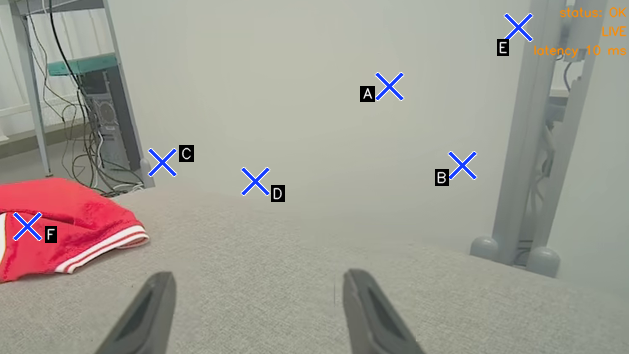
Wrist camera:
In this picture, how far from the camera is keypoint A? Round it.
The depth is 0.70 meters.
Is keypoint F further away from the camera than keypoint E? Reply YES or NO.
NO.
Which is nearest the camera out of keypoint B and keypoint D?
That would be keypoint B.
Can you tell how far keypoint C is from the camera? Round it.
Its depth is about 1.15 meters.
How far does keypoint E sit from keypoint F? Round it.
That's roughly 0.61 meters.
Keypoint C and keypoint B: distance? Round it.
That's roughly 0.81 meters.
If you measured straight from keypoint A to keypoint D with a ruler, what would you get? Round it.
Roughly 0.38 meters in a straight line.
